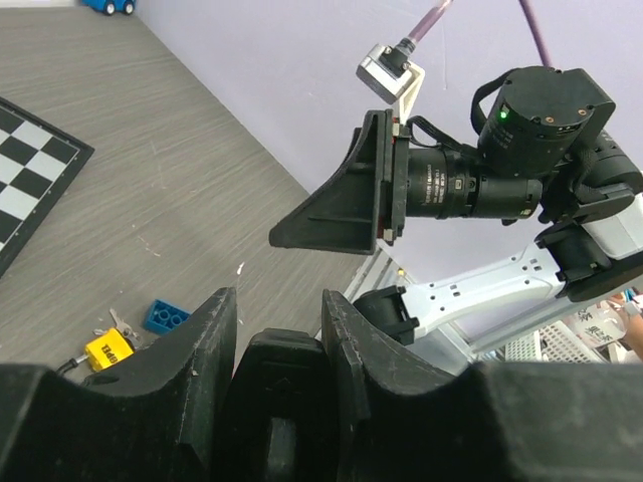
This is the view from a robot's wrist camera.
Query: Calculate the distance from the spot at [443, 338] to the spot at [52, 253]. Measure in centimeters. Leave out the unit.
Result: 71
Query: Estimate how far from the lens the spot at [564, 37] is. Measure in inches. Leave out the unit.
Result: 26
